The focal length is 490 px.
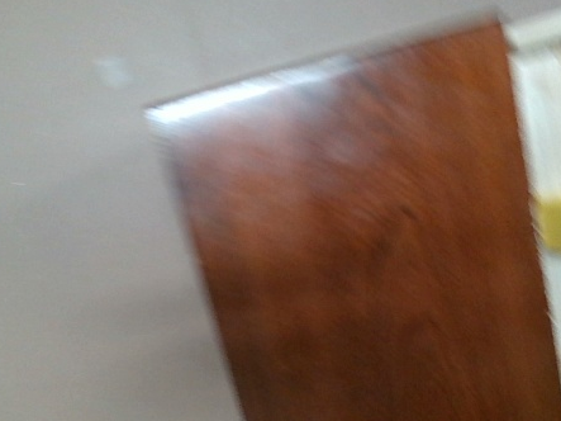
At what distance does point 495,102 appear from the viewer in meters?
0.364

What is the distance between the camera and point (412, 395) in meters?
0.383

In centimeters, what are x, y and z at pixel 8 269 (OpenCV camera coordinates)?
(-31.8, 6.8, 55.1)

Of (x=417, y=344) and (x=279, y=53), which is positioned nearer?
(x=417, y=344)

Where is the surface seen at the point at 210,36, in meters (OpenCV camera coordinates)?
(-0.076, -0.187, 0.543)

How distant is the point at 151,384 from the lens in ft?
1.899

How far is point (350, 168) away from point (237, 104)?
0.091 metres

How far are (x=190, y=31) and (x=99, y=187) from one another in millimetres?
198

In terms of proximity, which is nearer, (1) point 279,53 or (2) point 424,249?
(2) point 424,249

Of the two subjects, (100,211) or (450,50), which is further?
(100,211)

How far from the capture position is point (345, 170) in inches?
14.13

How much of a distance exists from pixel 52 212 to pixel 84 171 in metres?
0.060

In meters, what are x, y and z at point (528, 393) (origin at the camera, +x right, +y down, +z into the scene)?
(0.199, 0.147, 0.391)

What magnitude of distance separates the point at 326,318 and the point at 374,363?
0.054 metres

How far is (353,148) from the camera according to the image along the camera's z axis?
358 millimetres

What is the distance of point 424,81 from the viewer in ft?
1.173

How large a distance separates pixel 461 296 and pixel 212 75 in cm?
34.6

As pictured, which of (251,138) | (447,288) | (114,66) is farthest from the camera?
(114,66)

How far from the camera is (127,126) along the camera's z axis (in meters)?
0.546

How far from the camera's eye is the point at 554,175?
1.942 feet

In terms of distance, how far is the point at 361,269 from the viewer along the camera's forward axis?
368 mm

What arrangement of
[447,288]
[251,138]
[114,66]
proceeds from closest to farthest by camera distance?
[251,138] < [447,288] < [114,66]

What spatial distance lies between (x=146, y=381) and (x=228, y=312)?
0.282 metres
